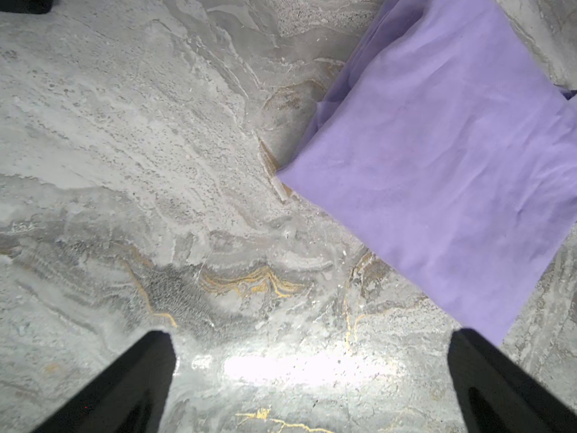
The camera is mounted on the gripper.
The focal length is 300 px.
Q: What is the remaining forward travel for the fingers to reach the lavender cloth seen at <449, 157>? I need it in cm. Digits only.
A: 16.4
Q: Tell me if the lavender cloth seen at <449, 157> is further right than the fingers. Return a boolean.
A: true
